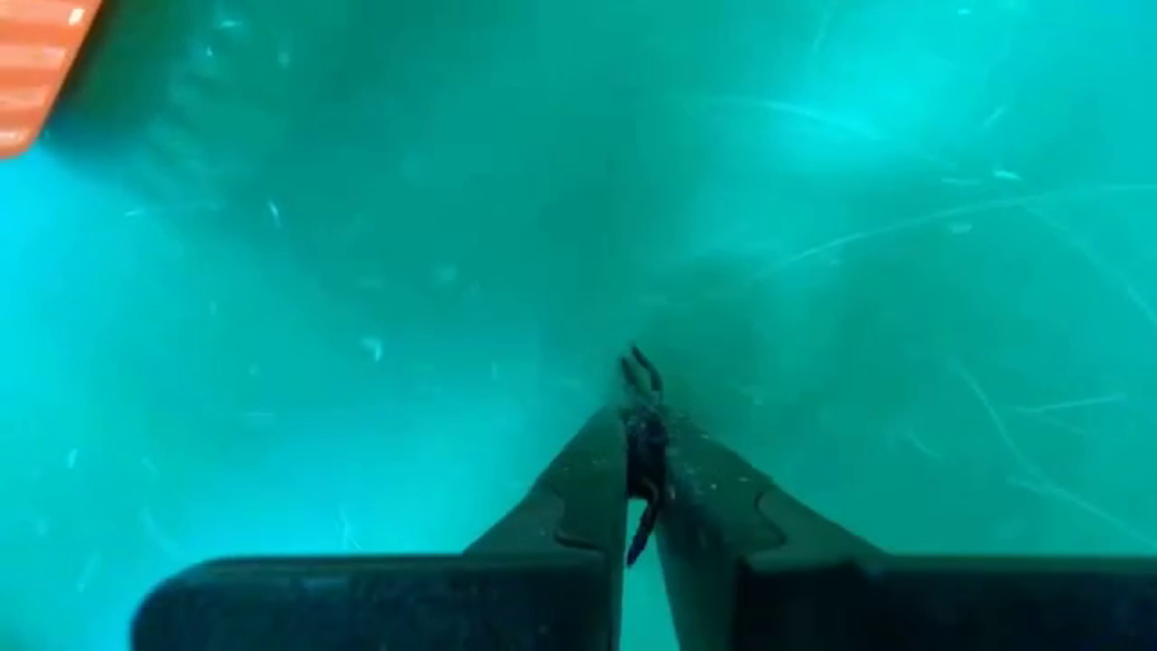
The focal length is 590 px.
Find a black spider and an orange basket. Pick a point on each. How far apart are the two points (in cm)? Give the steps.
Black spider: at (644, 424), depth ≈ 9.6 cm
Orange basket: at (46, 56), depth ≈ 8.3 cm
Gap across the image ≈ 10.2 cm
Depth gap = 9.6 − 8.3 = 1.3 cm
Distance = √(gap across the image² + depth gap²) = √(10.2² + 1.3²) = 10.3 cm
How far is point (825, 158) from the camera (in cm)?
8.3
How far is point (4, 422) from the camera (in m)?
0.106
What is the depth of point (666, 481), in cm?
8.3
